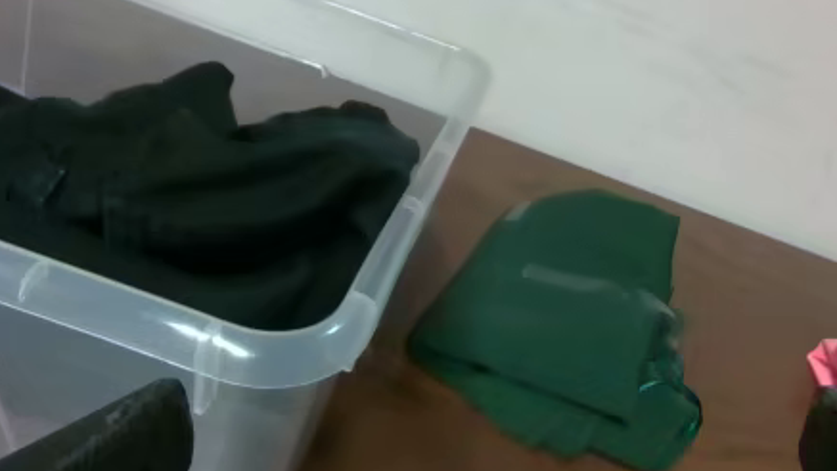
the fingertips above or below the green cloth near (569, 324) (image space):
below
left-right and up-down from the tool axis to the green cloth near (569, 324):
right: 4.0 cm, then down: 13.1 cm
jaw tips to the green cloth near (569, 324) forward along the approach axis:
21.3 cm
